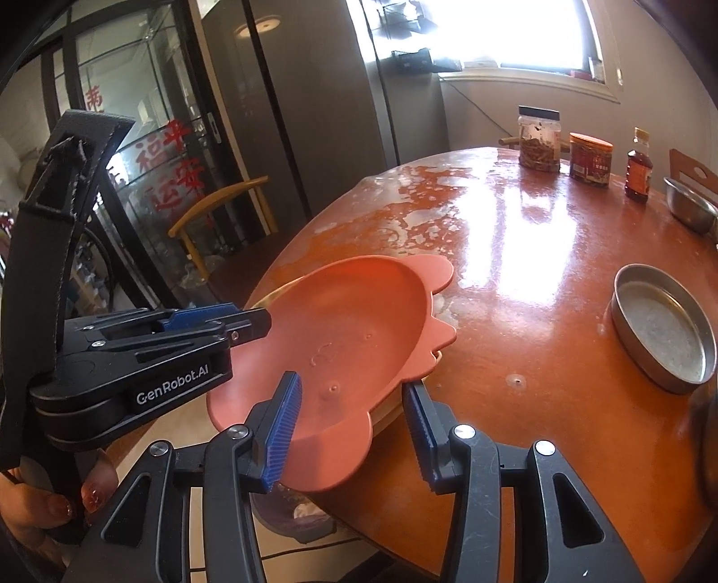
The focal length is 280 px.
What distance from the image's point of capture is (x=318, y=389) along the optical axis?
0.151 meters

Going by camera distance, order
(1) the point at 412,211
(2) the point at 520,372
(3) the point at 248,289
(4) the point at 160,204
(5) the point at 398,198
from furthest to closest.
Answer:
(4) the point at 160,204 > (3) the point at 248,289 > (5) the point at 398,198 > (1) the point at 412,211 > (2) the point at 520,372

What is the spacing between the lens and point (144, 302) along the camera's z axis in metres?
1.188

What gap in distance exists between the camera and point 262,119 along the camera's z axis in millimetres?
996

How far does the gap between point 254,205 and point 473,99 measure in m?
1.350

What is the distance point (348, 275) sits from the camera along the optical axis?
20.2 centimetres

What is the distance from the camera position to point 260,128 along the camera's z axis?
104.1 centimetres

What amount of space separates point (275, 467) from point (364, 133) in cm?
95.6

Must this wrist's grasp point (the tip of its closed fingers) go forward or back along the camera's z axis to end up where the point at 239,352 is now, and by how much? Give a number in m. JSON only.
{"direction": "forward", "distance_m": 0.045}

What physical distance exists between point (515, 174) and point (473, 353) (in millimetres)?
436

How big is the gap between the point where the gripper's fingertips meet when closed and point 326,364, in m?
0.040

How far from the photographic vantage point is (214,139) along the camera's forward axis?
1.206 metres

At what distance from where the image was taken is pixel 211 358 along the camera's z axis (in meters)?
0.092

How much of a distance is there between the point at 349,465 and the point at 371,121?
92.8cm

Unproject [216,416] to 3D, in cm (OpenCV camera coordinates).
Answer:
(-7.3, 5.8, 12.6)

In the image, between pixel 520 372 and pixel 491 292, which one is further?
pixel 491 292

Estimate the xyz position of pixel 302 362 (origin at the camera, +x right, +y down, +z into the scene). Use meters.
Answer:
(-0.033, 0.035, 0.172)

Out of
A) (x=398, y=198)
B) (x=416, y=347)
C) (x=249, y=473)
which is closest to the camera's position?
(x=249, y=473)

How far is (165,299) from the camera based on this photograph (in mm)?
1264

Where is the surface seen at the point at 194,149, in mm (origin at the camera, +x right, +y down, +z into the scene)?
(-870, -857, 1139)

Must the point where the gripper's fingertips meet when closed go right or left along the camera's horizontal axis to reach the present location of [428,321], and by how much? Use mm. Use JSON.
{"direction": "right", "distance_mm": 34}

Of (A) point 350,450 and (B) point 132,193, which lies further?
(B) point 132,193

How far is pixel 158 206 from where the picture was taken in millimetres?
1107

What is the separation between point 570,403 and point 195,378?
192 mm

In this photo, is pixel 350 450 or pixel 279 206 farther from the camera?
pixel 279 206

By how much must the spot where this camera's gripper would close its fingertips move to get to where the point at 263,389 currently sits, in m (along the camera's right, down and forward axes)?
(-0.057, 0.015, 0.030)

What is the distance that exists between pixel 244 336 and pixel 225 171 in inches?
63.25
